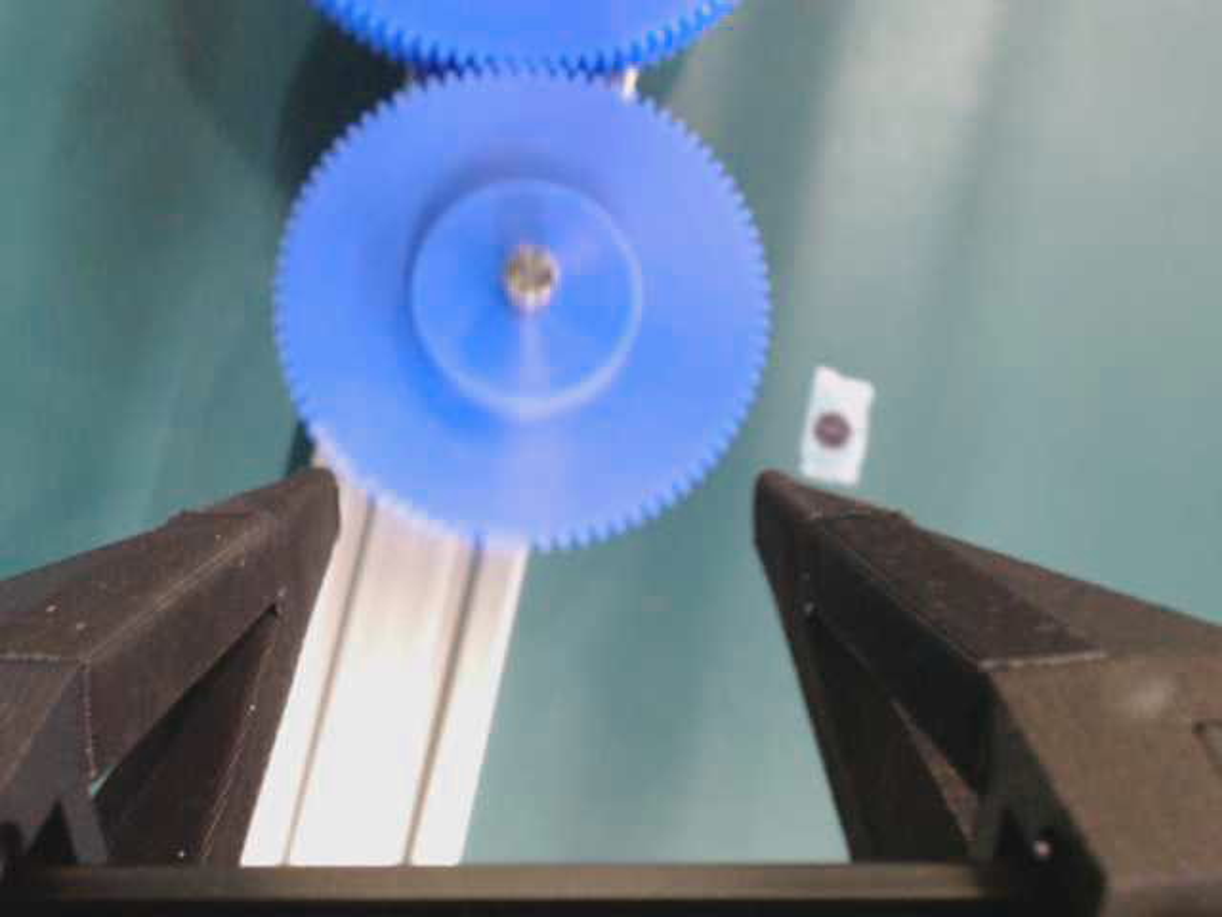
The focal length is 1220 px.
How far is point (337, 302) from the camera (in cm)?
29.4
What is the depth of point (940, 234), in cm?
37.2
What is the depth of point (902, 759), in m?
0.124
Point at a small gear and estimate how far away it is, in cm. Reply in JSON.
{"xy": [524, 277], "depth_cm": 26.9}
